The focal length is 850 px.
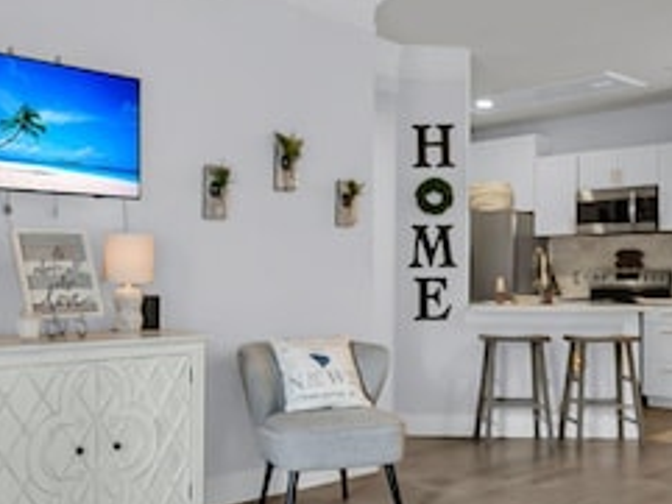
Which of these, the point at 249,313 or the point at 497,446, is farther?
the point at 497,446

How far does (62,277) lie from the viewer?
132 inches

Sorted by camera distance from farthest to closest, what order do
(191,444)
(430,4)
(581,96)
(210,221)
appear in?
(581,96), (430,4), (210,221), (191,444)

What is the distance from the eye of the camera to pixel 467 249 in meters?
6.10

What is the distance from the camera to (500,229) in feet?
25.2

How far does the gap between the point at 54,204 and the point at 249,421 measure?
4.72 feet

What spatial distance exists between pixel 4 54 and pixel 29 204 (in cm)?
59

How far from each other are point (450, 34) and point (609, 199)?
292 centimetres

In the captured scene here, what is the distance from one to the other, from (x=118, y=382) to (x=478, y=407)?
3.27 meters

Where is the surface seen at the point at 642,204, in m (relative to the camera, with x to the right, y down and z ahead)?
(2.68, -0.40, 7.74)

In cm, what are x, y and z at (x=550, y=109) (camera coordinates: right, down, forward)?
(199, -131, 823)

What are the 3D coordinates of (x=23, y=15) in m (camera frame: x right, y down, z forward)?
(-1.26, -0.94, 3.42)

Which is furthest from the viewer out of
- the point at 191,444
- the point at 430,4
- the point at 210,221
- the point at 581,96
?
the point at 581,96

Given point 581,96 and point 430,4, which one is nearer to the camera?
point 430,4

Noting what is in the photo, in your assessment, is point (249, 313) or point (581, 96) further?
point (581, 96)

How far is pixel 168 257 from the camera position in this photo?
387 cm

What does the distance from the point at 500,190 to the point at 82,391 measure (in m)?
6.10

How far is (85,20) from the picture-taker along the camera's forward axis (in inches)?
143

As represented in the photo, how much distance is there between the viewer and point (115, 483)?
3.10 m

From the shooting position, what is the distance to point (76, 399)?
3.01m

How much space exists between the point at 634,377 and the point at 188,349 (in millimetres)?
3584

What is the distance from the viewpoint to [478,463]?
4972mm

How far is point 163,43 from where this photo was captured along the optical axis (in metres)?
3.90
